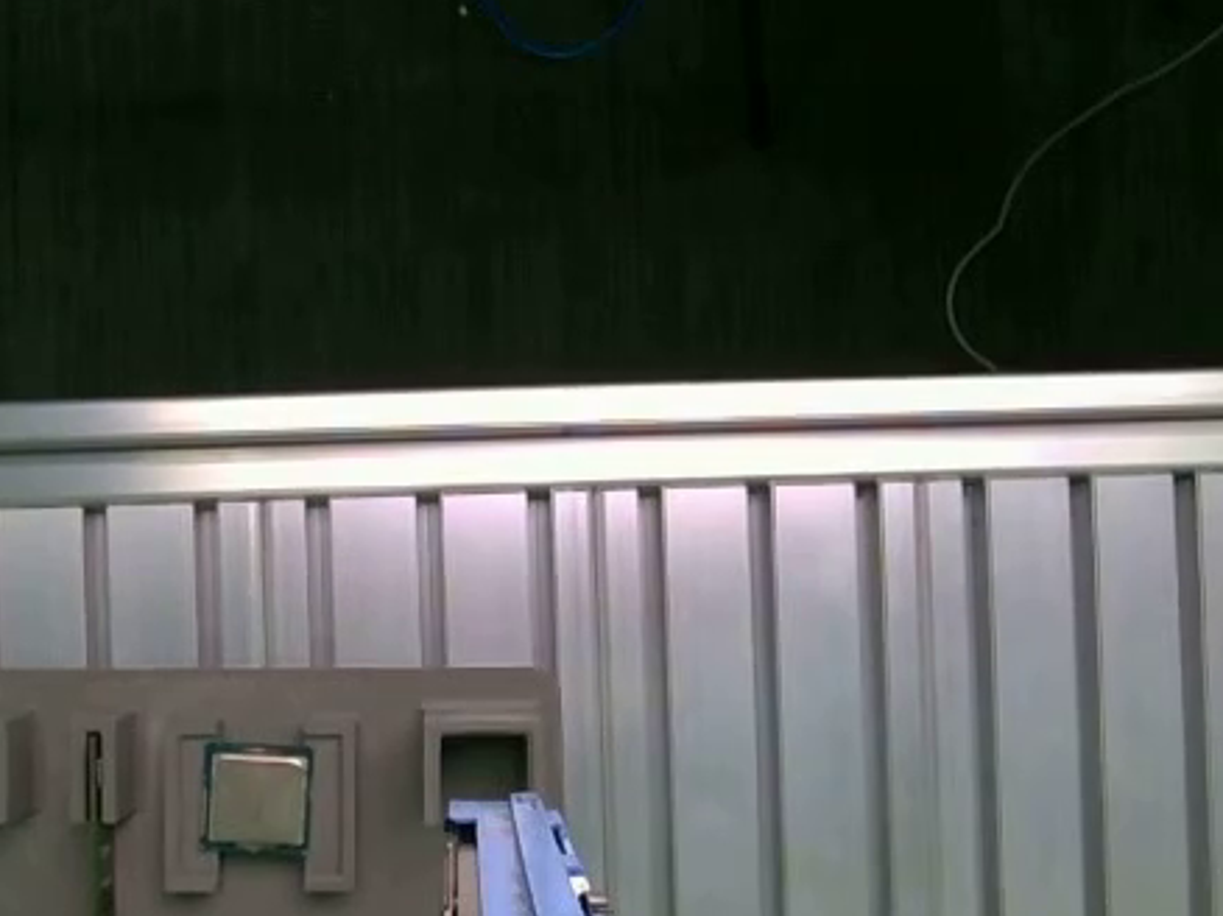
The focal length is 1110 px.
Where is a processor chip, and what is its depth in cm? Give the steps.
Position in the image: (258, 786)
Edge pixels: (258, 747), (258, 850)
Size in the image = 850 - 747 = 103 px
Physical size: about 3.5 cm
Distance from the camera = focal length * physical size / size in the image = 1110 * 3.5 / 103 = 37.7 cm
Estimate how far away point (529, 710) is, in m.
0.370
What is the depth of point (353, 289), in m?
1.202
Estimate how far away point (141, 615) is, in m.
0.391
